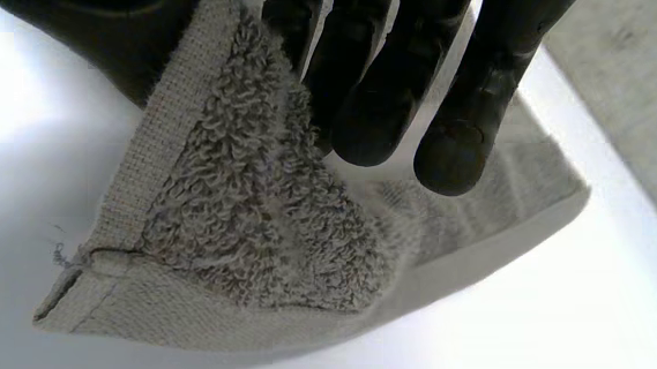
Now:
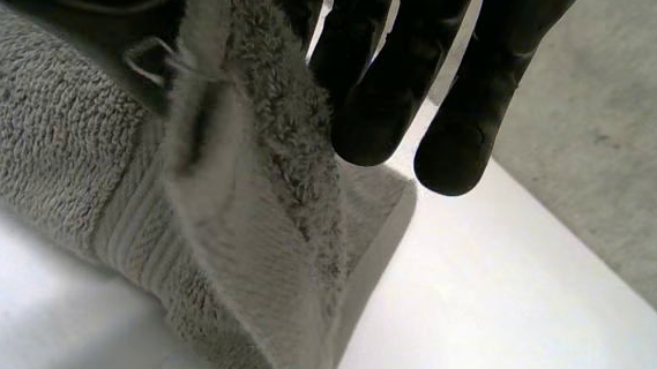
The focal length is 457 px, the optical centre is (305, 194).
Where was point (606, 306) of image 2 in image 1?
out of view
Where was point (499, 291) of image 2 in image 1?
[618, 317]
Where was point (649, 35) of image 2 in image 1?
out of view
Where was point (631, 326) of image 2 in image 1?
out of view
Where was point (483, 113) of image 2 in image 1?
on the gripper
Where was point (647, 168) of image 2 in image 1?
out of view
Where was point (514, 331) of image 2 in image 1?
[628, 367]
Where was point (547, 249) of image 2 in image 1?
out of view
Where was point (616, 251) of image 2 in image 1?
out of view
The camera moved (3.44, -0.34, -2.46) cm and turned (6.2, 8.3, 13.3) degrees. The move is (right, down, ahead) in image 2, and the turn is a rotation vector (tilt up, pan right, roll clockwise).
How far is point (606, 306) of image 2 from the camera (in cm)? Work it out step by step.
In image 1: out of view, so can't triangulate
Depth ≈ 47.3 cm
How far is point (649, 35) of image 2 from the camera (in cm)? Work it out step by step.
In image 1: out of view, so can't triangulate
Depth ≈ 50.0 cm
